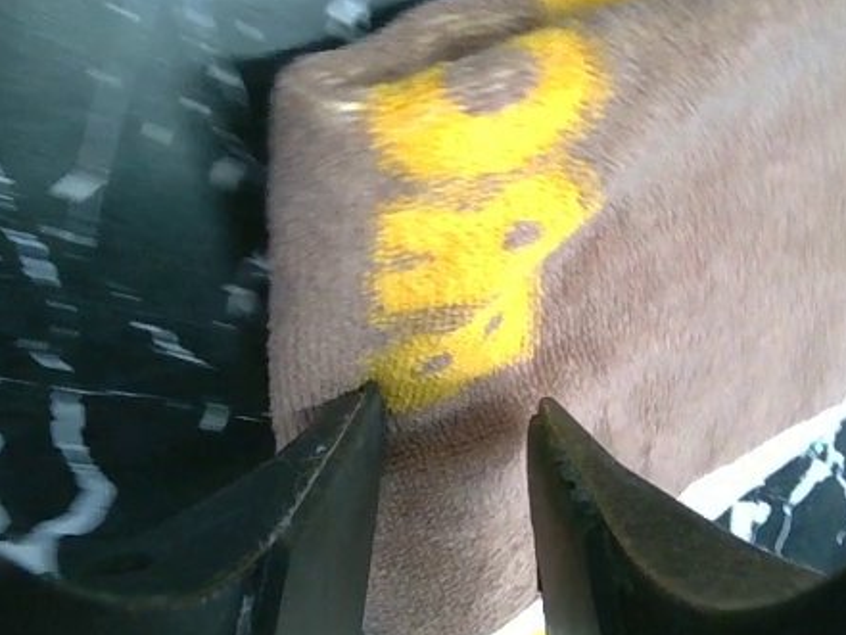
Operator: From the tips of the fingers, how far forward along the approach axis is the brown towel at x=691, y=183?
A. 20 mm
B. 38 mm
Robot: B
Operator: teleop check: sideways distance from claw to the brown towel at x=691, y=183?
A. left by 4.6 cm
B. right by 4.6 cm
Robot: B
